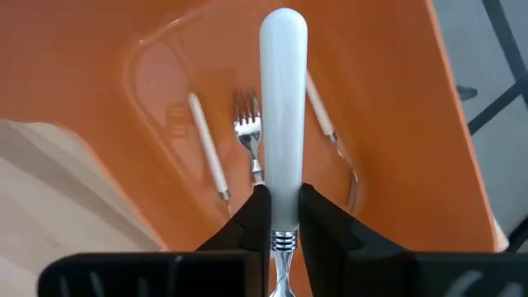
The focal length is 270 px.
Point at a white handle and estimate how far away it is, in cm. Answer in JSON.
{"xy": [283, 28], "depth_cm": 7.6}
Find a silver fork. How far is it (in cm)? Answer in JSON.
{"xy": [248, 120], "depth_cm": 23.4}
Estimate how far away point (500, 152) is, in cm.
141.5
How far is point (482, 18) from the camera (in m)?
1.214
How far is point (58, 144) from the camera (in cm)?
21.5
